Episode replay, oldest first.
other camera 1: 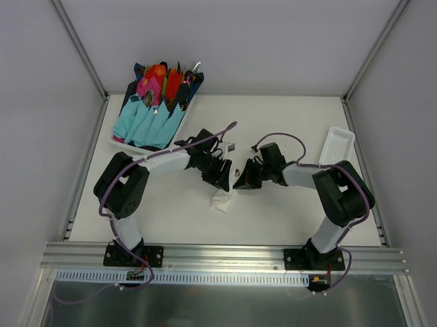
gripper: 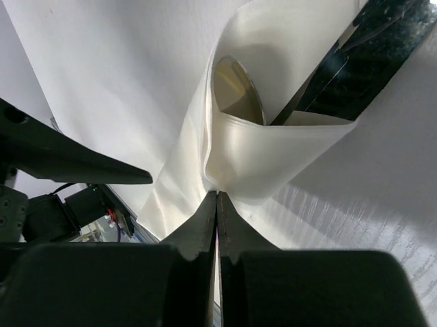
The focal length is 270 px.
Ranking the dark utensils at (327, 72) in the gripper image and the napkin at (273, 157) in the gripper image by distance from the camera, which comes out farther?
napkin
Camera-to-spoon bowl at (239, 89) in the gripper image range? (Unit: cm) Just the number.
12.9
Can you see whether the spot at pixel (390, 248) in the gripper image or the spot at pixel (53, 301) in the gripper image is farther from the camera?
spot at pixel (390, 248) in the gripper image
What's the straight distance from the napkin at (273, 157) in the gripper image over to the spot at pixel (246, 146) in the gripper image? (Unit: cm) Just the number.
1.4
